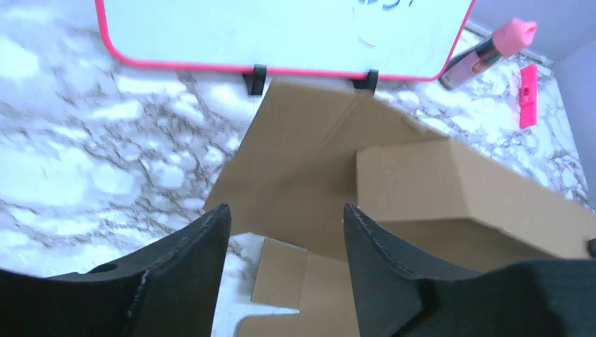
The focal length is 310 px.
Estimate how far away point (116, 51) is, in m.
0.249
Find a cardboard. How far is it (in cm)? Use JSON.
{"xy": [476, 214], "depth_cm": 16.1}
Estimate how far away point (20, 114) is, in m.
0.234
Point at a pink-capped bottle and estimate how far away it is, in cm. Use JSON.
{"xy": [509, 40], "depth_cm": 40.0}
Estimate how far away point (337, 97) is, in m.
0.166
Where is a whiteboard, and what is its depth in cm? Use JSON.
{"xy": [325, 38], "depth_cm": 32.6}
